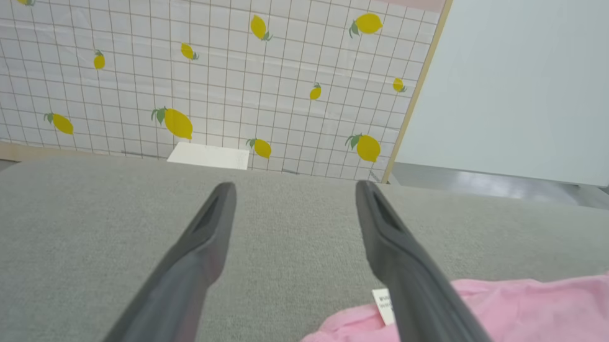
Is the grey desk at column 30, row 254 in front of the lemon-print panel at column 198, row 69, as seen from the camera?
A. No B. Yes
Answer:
B
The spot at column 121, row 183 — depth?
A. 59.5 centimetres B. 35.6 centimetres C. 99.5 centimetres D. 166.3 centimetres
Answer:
B
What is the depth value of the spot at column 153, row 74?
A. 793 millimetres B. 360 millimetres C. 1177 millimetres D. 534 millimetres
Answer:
A
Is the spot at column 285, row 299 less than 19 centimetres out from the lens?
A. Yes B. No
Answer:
B
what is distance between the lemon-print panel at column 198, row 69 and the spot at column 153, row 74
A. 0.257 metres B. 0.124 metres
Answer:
B
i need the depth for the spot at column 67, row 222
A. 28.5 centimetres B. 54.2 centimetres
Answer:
A
